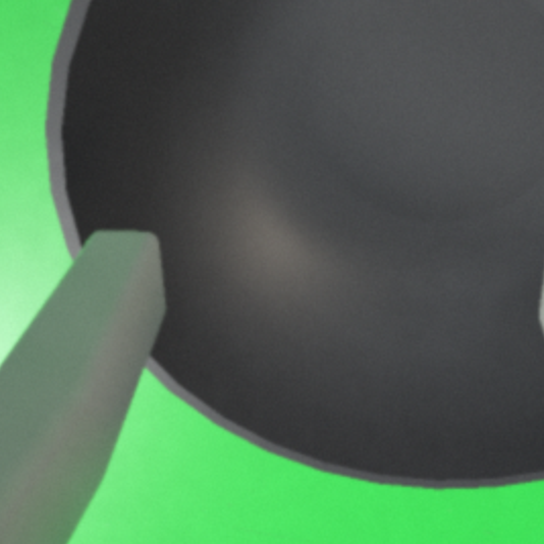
What's the camera depth reading for the bowl @ (x=471, y=94)? Report lengths in m. Format: JSON Answer: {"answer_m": 0.179}
Camera distance of the spot at (x=520, y=414)? Report lengths in m. Format: JSON Answer: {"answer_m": 0.194}
Estimate the distance between the camera and the spot at (x=190, y=41). Report lengths in m. Format: JSON Answer: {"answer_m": 0.166}
